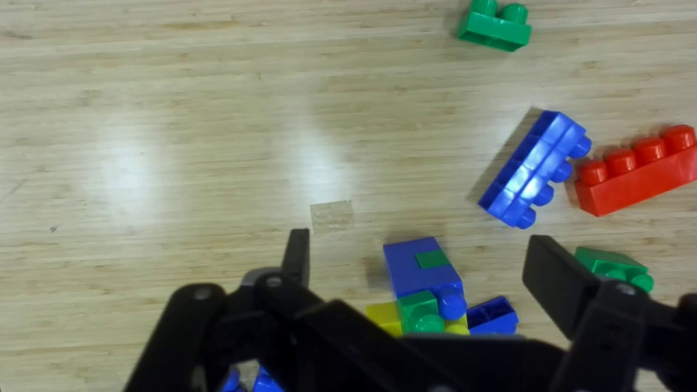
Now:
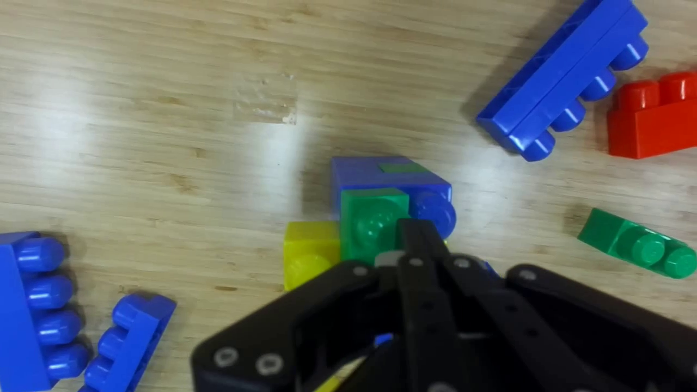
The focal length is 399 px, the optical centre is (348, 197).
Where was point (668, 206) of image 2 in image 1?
[635, 236]
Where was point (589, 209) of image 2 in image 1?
[574, 248]
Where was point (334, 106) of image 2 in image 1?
[378, 213]
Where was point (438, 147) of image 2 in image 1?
[454, 226]
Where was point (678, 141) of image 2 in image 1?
[626, 201]
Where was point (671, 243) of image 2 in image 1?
[633, 271]
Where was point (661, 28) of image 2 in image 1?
[603, 119]
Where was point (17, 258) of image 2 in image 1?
hidden
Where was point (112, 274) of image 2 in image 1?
hidden
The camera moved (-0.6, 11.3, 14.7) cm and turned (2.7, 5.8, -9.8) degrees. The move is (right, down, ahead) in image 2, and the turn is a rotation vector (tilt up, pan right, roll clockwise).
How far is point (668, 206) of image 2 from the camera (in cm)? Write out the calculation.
In image 1: (635, 236)
Lens distortion: small
With the camera's turn undone = (635, 236) rotated by (-2.7, -5.8, 9.8) degrees = (568, 294)
Disparity in x = 568 - 668 = -100 px
Pixels from centre = 568 - 348 = 220 px
Depth = (focal length * move right - pixels from centre * move ahead) / disparity = (399 * (-0.6) - 220 * 14.7) / (-100) = (-239.4 - 3234) / (-100) = -3473.4 / (-100) = 34.7 cm
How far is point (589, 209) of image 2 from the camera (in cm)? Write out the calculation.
In image 1: (574, 248)
Lens distortion: small
With the camera's turn undone = (574, 248) rotated by (-2.7, -5.8, 9.8) degrees = (512, 297)
Disparity in y = 297 - 209 = 88 px
Pixels from centre = 297 - 197 = 100 px
Depth = (focal length * move down - pixels from centre * move ahead) / disparity = (399 * 11.3 - 100 * 14.7) / 88 = (4508.7 - 1470) / 88 = 3038.7 / 88 = 34.5 cm
